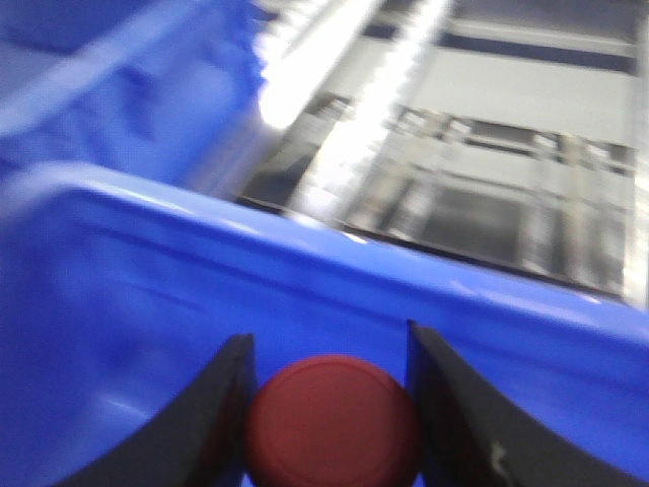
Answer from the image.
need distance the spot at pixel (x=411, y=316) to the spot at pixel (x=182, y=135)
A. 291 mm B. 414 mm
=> A
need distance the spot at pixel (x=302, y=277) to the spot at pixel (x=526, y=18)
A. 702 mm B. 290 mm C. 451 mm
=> A
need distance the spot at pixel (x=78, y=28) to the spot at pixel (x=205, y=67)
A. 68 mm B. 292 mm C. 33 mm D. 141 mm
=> B
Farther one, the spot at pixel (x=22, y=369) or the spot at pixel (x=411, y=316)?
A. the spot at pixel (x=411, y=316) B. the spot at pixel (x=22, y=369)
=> B
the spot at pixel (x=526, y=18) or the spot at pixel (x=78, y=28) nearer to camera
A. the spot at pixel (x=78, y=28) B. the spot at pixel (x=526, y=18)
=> A
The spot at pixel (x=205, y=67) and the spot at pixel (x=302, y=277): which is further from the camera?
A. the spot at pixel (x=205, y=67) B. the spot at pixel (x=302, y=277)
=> A
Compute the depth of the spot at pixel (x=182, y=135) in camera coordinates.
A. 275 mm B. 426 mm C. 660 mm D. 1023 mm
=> B
